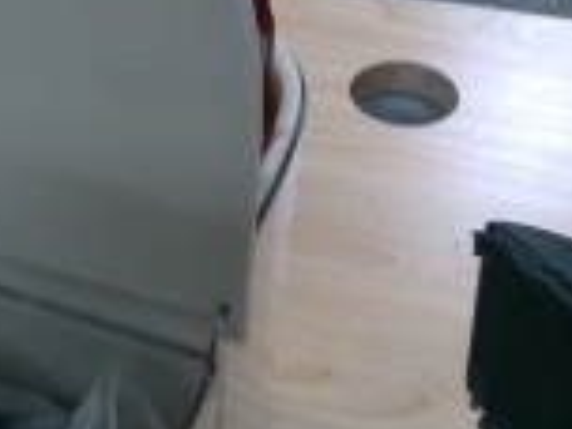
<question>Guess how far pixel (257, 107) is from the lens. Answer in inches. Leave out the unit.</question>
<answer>4.6</answer>
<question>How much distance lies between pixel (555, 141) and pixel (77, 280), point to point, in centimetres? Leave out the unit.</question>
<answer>27.6</answer>
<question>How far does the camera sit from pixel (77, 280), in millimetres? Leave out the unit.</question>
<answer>151</answer>
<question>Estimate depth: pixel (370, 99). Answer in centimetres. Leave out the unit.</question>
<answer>40.9</answer>
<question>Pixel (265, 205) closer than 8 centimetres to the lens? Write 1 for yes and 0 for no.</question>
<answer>0</answer>
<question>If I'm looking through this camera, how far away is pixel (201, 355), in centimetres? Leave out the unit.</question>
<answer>15.2</answer>
